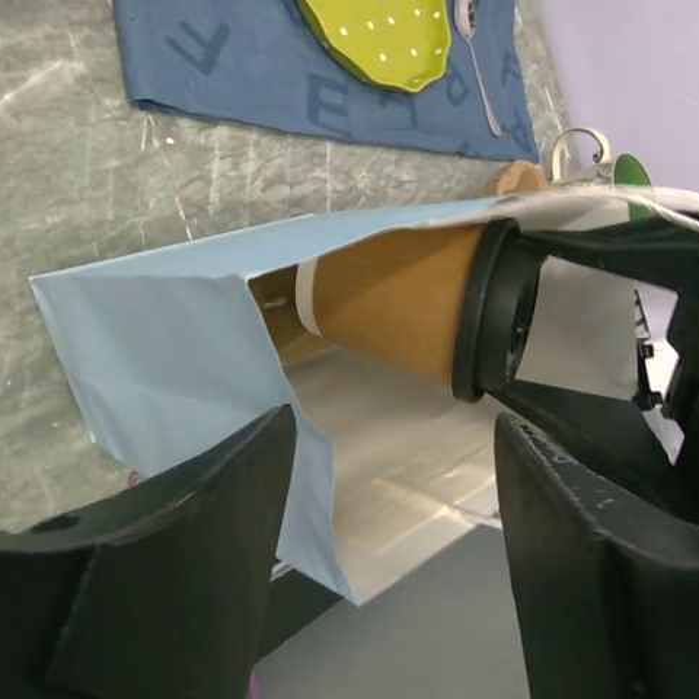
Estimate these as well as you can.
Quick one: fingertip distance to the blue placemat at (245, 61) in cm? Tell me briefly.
It's 43.0 centimetres.
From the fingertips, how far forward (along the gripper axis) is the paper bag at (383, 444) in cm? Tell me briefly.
7.7 centimetres more.
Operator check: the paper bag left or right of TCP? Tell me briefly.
Left, no doubt.
